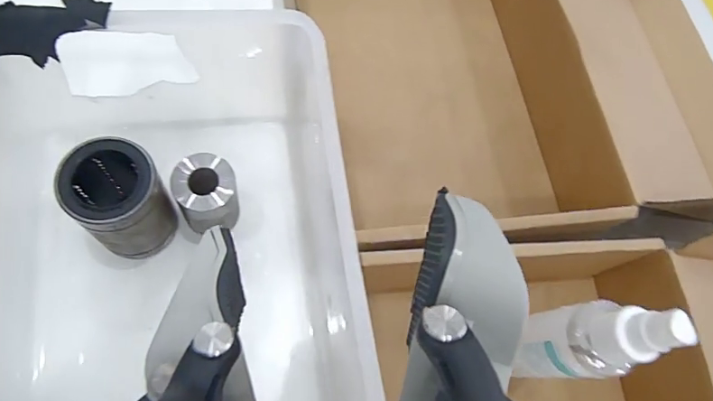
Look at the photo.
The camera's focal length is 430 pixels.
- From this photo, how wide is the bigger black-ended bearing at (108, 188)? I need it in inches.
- 1.9 in
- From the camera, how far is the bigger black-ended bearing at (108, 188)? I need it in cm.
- 26.5 cm
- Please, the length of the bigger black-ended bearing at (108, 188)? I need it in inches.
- 3.0 in
